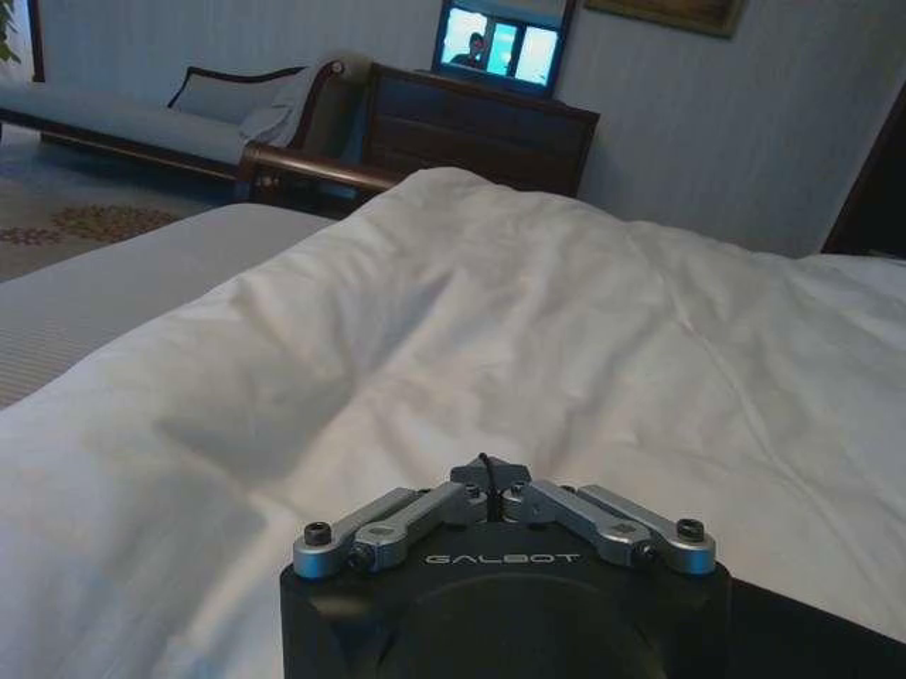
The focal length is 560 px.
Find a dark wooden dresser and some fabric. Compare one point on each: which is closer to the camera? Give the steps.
Dark wooden dresser: pixel (429, 120), depth ≈ 279.8 cm
Fabric: pixel (718, 382), depth ≈ 51.5 cm
Depths: 51.5 < 279.8
Closer: fabric
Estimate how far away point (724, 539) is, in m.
0.313
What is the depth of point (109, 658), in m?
0.179
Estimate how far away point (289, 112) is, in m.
2.699
